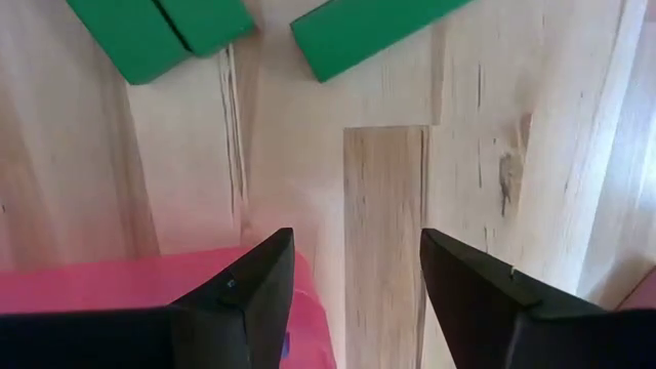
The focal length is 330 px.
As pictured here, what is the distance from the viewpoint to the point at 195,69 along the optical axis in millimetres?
133

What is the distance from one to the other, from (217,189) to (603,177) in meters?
0.187

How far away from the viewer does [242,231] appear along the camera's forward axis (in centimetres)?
15.6

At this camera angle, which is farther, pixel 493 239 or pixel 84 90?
pixel 493 239

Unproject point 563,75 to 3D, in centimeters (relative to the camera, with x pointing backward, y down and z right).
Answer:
(-14.7, -4.9, 10.1)

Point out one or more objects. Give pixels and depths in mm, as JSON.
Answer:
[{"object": "pink-red tray", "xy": [113, 282], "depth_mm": 152}]

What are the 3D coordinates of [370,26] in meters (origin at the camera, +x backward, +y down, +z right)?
(-0.121, -0.058, 0.013)

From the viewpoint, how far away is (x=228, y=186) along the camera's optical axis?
0.149m

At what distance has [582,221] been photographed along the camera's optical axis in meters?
0.171

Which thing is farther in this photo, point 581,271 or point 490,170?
point 581,271

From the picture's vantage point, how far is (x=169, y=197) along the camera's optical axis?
0.148 meters

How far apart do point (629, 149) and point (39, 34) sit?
26.1cm

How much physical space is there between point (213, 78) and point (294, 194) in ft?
0.195

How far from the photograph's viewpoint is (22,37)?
12.4 centimetres

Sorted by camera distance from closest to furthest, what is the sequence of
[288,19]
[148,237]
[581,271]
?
[288,19]
[148,237]
[581,271]

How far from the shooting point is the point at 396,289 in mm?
173

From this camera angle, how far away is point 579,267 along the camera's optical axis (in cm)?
18.0

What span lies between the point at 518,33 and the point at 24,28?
0.194 m
